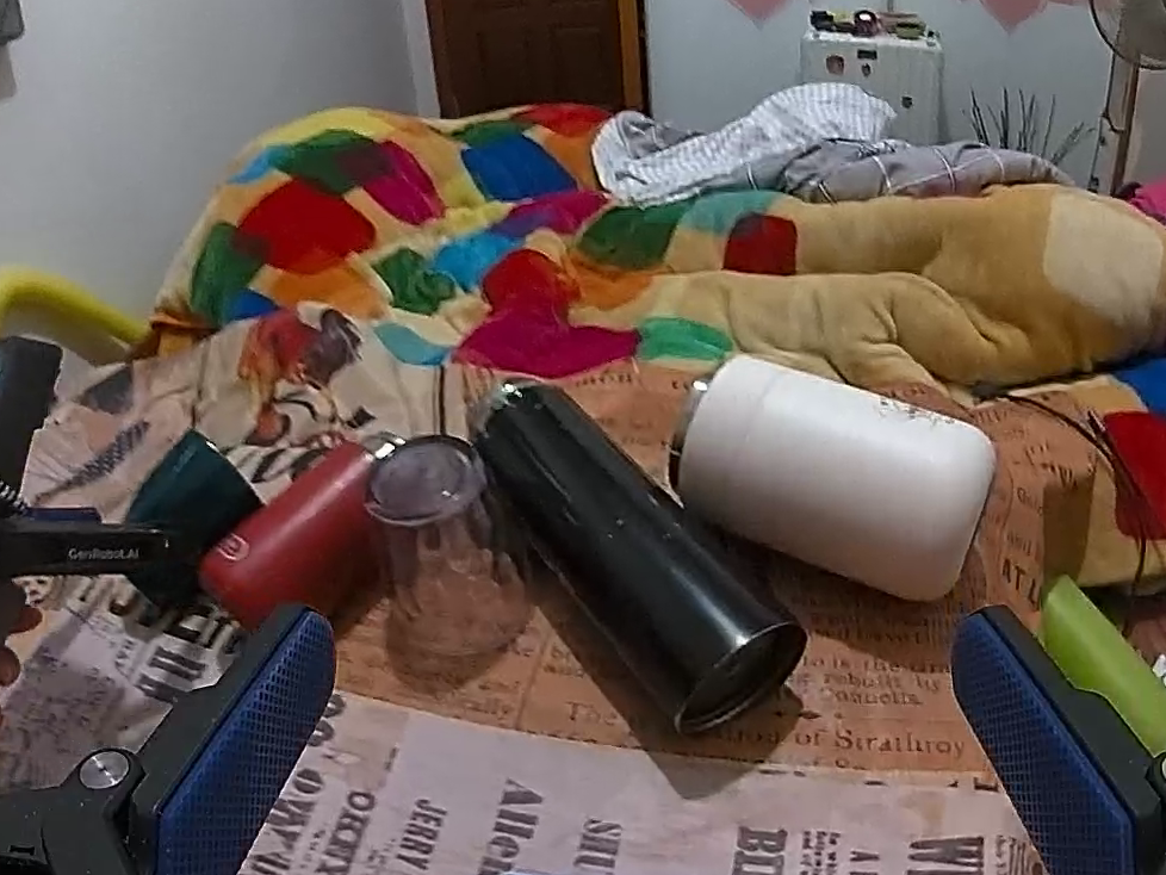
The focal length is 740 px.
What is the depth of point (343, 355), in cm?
60.7
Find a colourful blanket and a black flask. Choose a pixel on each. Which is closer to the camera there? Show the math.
Colourful blanket: at (659, 250), depth ~ 80.6 cm
Black flask: at (636, 552), depth ~ 28.7 cm
Compare the depths: 28.7 < 80.6
Answer: black flask
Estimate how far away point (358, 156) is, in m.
0.90
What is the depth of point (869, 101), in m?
1.03
